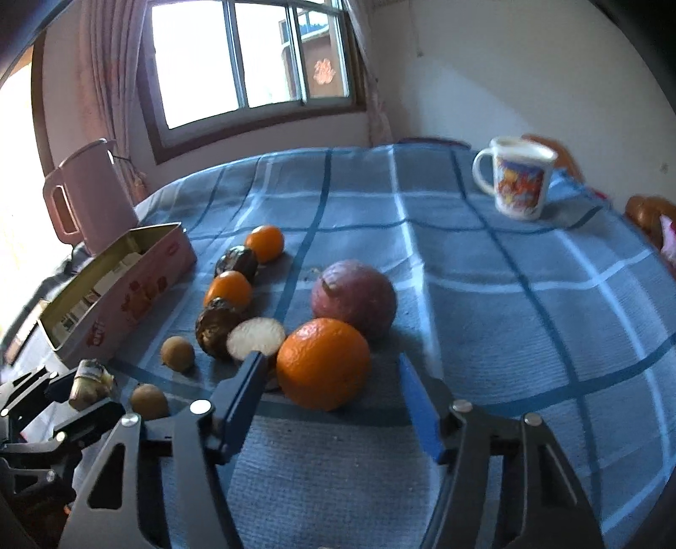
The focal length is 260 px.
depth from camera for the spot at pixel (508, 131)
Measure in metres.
The spot at pixel (508, 131) sits about 1.507 metres away.
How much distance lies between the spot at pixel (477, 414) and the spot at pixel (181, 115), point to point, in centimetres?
I'd say 155.5 centimetres.
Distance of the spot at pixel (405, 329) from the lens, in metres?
Depth: 0.158 metres.
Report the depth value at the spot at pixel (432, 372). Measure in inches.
Around 5.1 inches.
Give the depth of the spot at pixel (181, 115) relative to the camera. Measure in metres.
It's roughly 0.967 metres from the lens.
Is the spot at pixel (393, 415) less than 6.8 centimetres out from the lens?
No.
